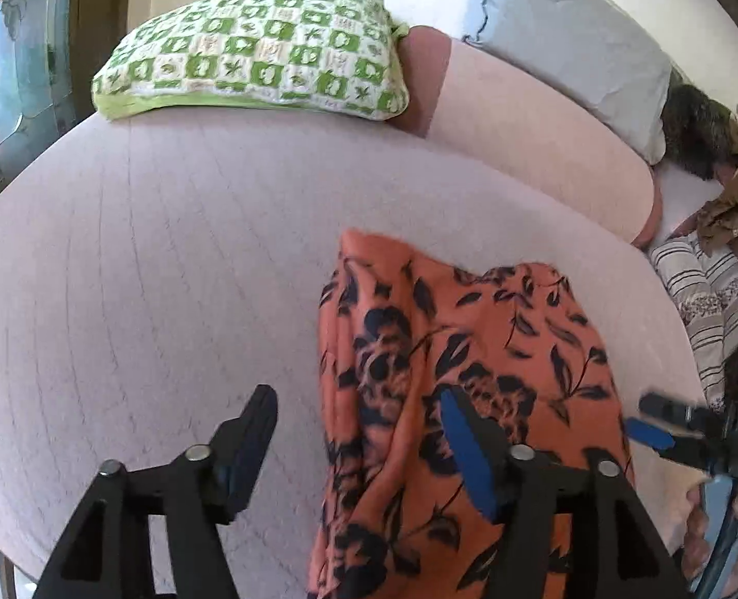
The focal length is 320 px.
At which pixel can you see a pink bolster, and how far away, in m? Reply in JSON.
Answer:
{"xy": [539, 135], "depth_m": 0.505}

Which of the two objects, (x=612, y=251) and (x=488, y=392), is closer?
(x=488, y=392)

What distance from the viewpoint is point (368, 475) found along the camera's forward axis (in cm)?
11.8

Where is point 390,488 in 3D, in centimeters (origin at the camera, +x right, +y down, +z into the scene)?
(0.9, 7.7, 11.3)

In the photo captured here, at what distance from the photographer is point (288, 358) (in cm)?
16.2

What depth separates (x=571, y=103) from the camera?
505 mm

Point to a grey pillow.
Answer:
[576,42]

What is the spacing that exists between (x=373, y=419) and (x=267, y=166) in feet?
0.84

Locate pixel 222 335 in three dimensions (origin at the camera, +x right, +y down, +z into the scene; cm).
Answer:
(-7.9, 1.9, 15.8)

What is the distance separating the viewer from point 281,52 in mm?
304

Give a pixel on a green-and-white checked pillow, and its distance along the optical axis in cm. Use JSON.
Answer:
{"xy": [255, 52], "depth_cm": 29.2}

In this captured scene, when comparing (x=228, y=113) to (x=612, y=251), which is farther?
(x=612, y=251)

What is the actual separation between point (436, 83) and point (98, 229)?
559 mm

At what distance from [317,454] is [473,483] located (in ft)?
0.27

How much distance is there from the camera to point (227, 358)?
15.0cm

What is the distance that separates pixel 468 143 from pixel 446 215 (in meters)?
0.31

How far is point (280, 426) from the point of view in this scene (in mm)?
137

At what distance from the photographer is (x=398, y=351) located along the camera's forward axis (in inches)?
5.96

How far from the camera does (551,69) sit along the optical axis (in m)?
0.49

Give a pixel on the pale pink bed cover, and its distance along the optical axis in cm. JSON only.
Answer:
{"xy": [152, 290], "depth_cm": 16.0}

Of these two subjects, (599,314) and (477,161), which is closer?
(599,314)
